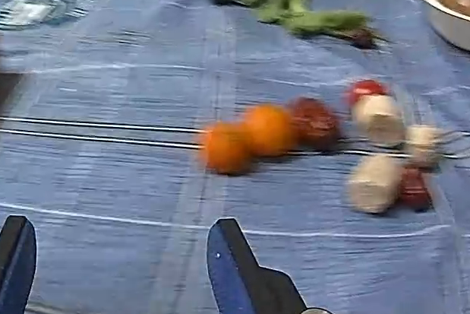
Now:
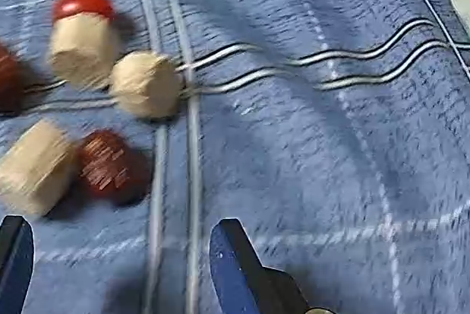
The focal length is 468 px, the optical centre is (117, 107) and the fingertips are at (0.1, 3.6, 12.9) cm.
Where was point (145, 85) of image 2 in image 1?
[432, 142]
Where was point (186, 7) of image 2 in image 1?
[431, 106]
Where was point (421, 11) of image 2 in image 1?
out of view
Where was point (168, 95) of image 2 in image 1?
[434, 154]
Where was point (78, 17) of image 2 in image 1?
[381, 96]
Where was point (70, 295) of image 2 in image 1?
[407, 257]
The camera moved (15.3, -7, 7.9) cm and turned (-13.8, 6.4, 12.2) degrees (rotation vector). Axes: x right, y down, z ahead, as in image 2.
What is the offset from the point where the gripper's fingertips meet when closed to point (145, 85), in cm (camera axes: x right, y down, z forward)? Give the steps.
Match in image 1: (432, 142)
Lens distortion: too large to triangulate
Depth by eye ≈ 18.1 cm
Right of the camera = (x - centre x) · depth / focal length = (145 - 117) · 18.1 / 468 = 1.1 cm
Down from the camera = (y - centre y) · depth / focal length = (85 - 107) · 18.1 / 468 = -0.9 cm
From the fingertips = (right, down, depth) - fingertips = (1.1, -0.9, 18.1) - (0.1, 3.6, 12.9) = (1.0, -4.5, 5.2) cm
Would the fingertips close on that exact spot? no
